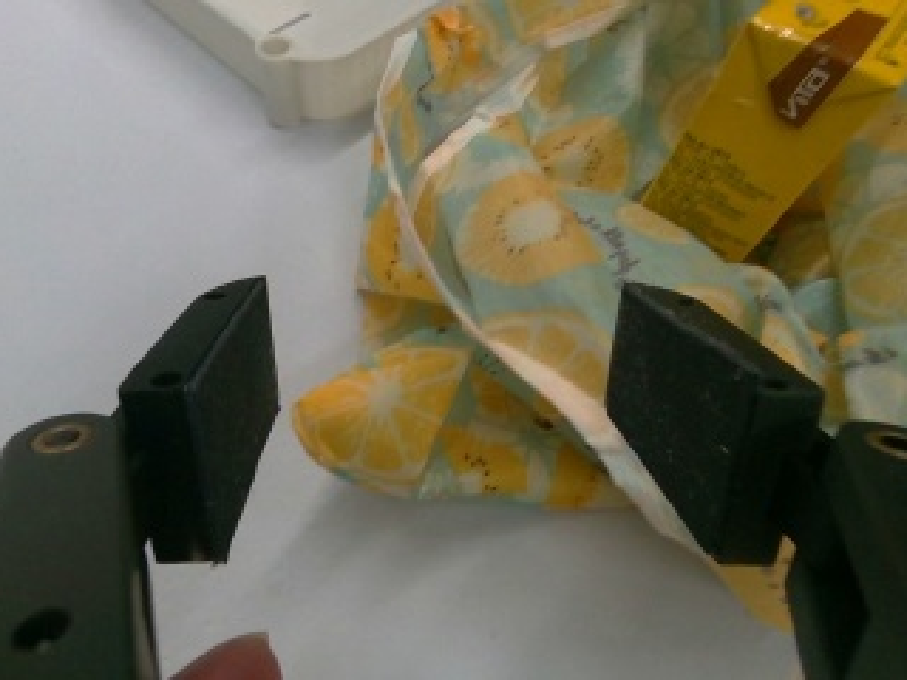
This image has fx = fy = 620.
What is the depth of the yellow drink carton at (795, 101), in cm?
16.8
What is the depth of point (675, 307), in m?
0.097
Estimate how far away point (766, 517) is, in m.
0.081
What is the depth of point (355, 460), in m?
0.161
